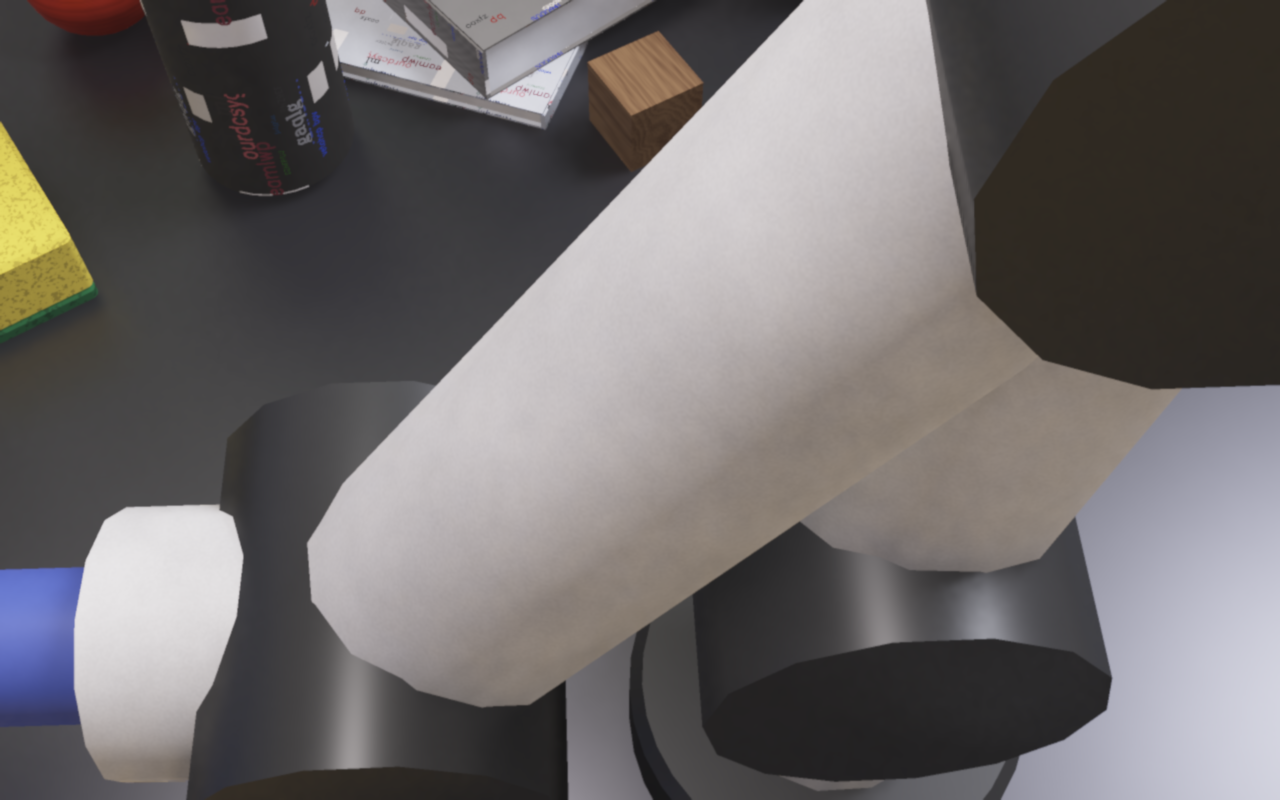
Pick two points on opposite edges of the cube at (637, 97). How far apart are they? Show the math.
True size ≈ 4.7 cm
Edges: (597, 129), (683, 61)
Apparent size = √((683 − 597)² + (129 − 61)²) = 110 px
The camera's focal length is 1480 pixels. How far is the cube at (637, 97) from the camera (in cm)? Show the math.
Distance = focal length × true size / apparent size = 1480 × 4.7 / 110 = 63.2 cm
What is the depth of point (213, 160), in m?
0.588
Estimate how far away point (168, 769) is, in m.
0.375
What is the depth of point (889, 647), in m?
0.307
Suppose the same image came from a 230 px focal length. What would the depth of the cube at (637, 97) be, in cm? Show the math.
Distance = focal length × true size / apparent size = 230 × 4.7 / 110 = 9.8 cm
